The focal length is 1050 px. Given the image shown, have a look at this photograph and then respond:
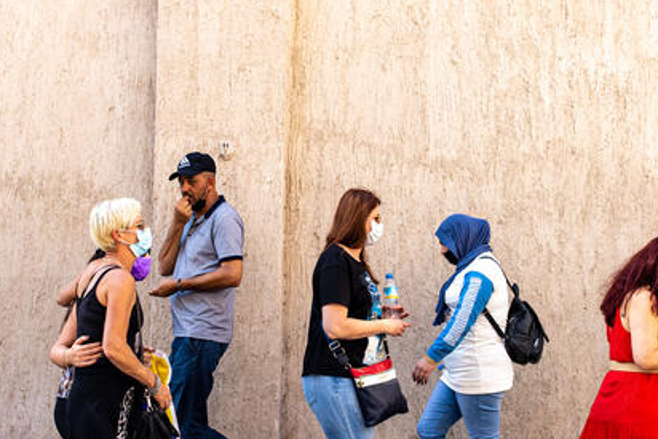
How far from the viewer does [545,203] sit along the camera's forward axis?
274 inches

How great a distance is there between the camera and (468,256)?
19.4 ft

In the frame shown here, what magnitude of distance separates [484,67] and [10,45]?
326 centimetres

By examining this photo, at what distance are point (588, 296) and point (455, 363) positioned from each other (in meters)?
1.35

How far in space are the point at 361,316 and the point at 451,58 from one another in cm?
263

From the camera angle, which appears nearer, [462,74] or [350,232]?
[350,232]

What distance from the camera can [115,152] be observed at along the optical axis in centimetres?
720

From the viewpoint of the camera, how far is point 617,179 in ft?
22.8

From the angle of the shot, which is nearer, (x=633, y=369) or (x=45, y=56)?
(x=633, y=369)

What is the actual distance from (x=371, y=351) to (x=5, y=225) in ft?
11.0

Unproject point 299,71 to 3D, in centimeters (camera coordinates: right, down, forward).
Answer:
(-20, -101, 719)

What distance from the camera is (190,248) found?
6.32 meters

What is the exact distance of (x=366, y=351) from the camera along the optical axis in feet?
16.4

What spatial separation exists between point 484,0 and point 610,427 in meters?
3.35

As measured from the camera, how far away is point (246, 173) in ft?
22.3

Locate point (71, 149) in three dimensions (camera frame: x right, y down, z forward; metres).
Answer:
(-1.77, -0.48, 7.24)

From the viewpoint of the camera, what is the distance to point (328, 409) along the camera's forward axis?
16.3 ft

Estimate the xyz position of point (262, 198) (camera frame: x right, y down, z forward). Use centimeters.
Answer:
(-43, -13, 679)

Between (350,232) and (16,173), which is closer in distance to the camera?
(350,232)

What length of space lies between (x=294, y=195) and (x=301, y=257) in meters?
0.42

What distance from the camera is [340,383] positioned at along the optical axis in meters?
4.97
